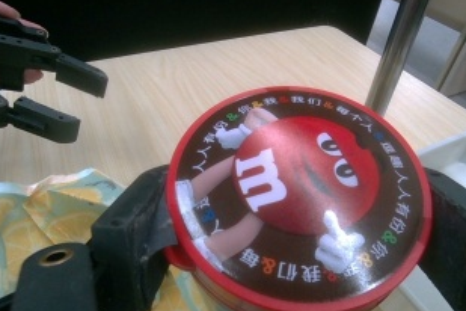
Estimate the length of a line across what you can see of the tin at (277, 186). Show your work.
Actual span ≈ 6.3 cm
Endpoints: (214, 107), (372, 307)
Span in the image = sqrt((372 - 214)^2 + (307 - 107)^2) = 255 px
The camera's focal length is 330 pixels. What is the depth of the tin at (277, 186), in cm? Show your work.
Depth = focal length * actual span / span in the image = 330 * 6.3 / 255 = 8.2 cm
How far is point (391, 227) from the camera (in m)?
0.07
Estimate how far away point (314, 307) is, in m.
0.06
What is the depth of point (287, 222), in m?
0.07
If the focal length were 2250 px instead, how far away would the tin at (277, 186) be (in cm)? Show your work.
Depth = focal length * actual span / span in the image = 2250 * 6.3 / 255 = 55.6 cm
